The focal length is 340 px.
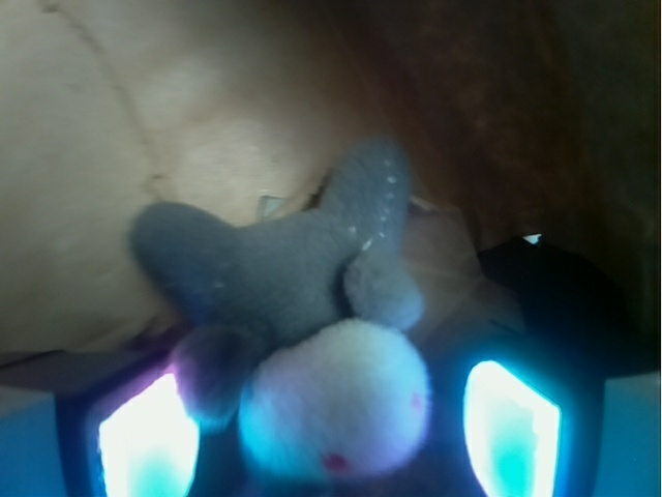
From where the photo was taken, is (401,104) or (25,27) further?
(401,104)

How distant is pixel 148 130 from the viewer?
0.289 ft

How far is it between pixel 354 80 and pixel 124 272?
89 mm

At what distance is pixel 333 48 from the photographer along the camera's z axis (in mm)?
104

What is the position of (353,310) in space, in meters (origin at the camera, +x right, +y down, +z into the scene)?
(0.010, 0.014, 0.084)

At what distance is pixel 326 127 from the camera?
10.5 cm

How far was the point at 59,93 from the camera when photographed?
80mm

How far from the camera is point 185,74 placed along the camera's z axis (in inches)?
3.55

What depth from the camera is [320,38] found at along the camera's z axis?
0.103 metres

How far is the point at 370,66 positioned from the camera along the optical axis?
108 millimetres

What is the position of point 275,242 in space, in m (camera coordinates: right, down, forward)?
(-0.010, -0.003, 0.086)

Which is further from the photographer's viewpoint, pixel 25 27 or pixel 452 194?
pixel 452 194

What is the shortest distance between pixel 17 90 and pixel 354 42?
9.6cm

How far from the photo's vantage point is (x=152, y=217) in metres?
0.087

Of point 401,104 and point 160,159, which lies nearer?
point 160,159

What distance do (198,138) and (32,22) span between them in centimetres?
5.2

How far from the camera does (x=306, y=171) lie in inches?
4.07

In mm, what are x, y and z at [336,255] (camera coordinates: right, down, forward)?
(6, 0, 87)

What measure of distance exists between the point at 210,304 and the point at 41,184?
0.052 metres

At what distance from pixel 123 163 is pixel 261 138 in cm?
3.7

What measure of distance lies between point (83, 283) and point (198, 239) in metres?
0.033
